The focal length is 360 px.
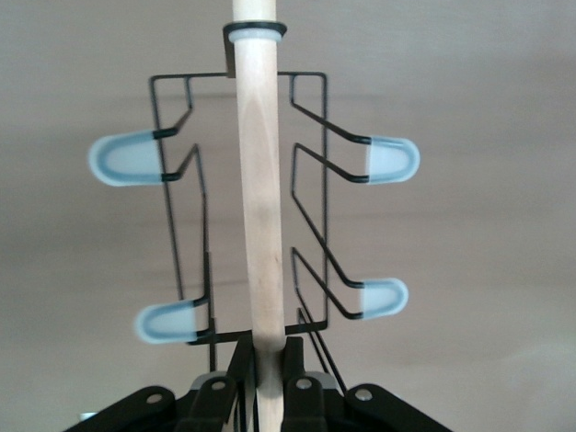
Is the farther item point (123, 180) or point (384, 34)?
point (384, 34)

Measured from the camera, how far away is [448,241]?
0.507 metres

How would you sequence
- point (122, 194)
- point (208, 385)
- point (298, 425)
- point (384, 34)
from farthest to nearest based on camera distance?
1. point (122, 194)
2. point (384, 34)
3. point (208, 385)
4. point (298, 425)

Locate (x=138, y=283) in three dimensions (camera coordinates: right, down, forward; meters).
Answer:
(-0.202, 0.092, 0.482)

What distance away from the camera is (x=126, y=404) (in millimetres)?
107

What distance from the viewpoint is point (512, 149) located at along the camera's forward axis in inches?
18.32

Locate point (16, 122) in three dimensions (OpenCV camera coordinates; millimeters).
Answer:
(-298, -102, 394)

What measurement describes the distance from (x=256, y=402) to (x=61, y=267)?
418mm

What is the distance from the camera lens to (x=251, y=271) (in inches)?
5.22

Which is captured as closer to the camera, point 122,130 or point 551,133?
point 122,130

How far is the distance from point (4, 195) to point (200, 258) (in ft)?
0.780

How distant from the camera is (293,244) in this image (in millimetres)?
484

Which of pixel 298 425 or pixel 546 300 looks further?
pixel 546 300

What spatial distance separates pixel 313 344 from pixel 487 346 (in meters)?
0.311

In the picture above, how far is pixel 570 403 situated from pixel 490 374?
0.689 feet

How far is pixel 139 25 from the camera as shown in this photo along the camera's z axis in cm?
37.2

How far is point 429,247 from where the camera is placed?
50.8 cm

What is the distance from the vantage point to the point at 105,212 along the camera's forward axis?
0.442 m

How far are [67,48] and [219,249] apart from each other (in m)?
0.278

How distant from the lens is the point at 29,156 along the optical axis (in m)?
0.409

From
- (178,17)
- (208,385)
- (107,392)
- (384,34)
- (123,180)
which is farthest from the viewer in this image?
(107,392)

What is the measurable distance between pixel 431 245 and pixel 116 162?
0.465 meters

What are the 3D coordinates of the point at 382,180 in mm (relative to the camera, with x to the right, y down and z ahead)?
(40, -15, 151)
